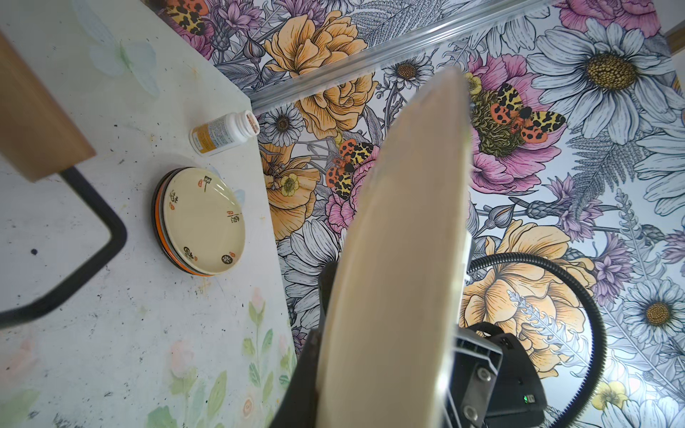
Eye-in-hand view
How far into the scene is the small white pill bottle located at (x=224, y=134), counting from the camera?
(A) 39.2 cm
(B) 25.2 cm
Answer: A
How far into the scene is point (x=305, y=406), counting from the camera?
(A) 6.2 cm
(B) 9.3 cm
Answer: A
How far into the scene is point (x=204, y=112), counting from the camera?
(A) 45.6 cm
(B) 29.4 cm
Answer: A
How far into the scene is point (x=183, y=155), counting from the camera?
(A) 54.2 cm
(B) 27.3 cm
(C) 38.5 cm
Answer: C
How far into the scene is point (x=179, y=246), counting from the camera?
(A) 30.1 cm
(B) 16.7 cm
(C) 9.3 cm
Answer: A
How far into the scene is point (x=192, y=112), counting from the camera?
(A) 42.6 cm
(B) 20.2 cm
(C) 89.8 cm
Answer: A
